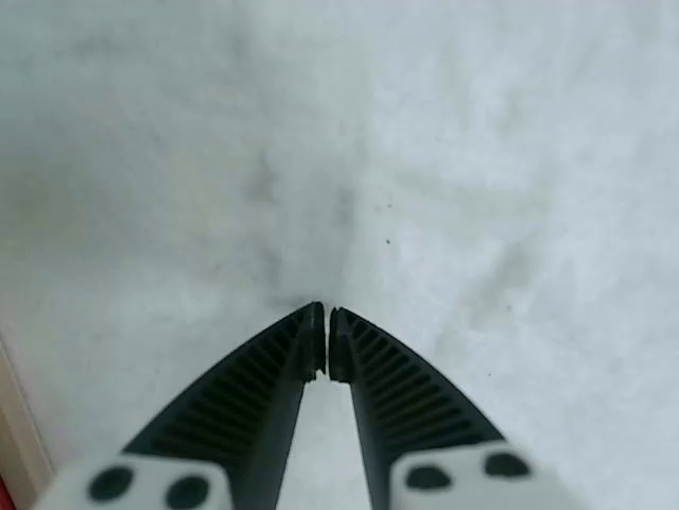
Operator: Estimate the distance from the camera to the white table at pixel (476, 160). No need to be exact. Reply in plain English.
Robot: Seen from the camera, the white table at pixel (476, 160) lies at a depth of 112 mm.
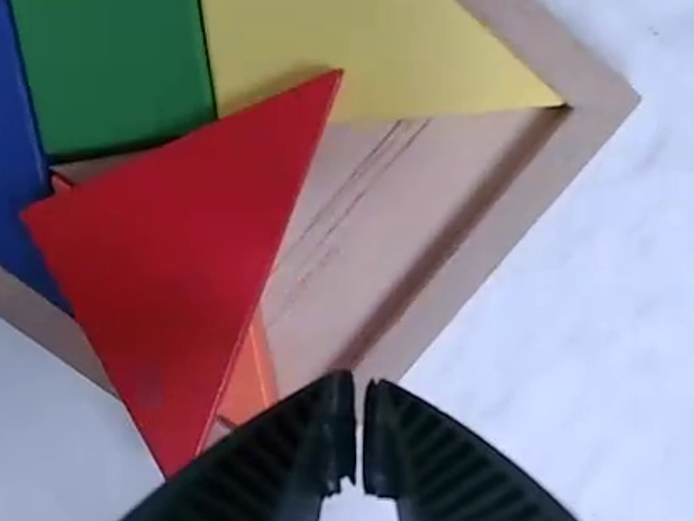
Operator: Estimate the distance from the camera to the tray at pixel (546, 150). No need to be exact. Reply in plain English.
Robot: Seen from the camera, the tray at pixel (546, 150) lies at a depth of 156 mm.
